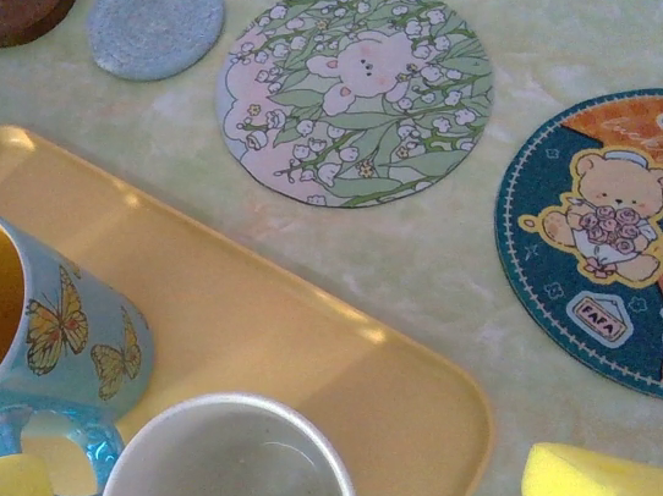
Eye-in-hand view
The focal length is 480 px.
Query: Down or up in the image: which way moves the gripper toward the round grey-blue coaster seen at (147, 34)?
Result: up
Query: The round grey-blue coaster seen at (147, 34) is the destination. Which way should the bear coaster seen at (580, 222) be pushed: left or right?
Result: left
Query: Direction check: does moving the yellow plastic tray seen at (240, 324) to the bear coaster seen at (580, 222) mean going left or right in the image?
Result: right
